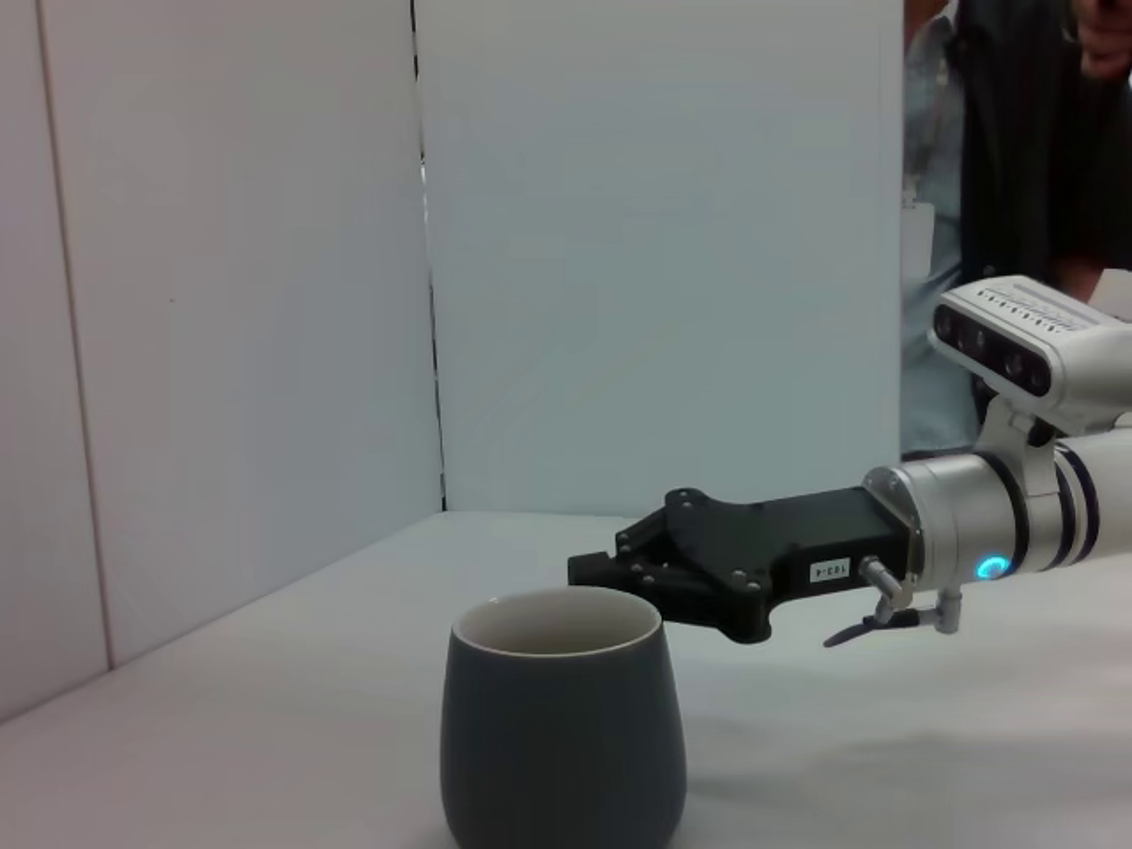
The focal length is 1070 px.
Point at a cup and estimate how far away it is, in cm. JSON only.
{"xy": [559, 729], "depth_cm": 36.7}
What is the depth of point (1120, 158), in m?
1.51
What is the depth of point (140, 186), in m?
0.61
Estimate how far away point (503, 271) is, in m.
0.92
